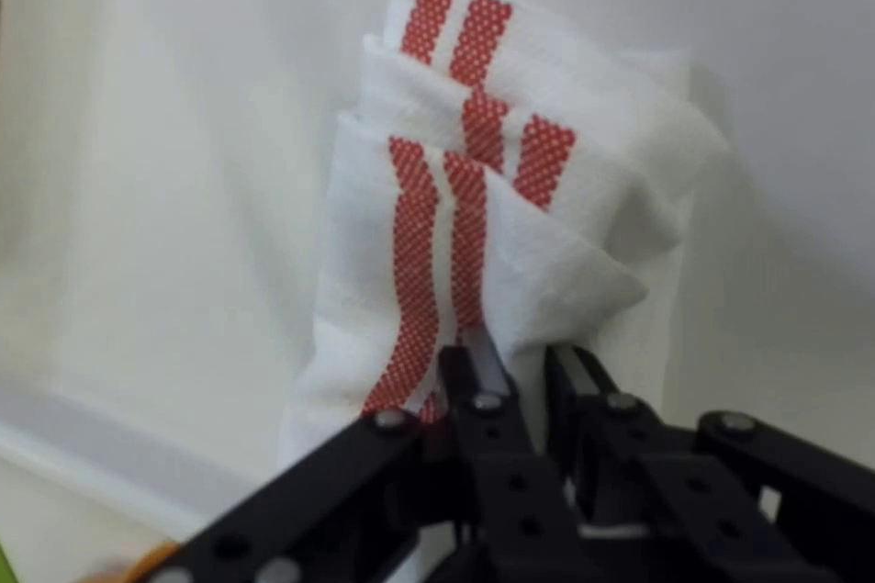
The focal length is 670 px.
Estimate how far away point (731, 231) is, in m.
0.170
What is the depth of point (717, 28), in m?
0.162
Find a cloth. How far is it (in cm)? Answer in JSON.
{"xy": [521, 153], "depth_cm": 14.3}
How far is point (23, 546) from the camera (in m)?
0.279
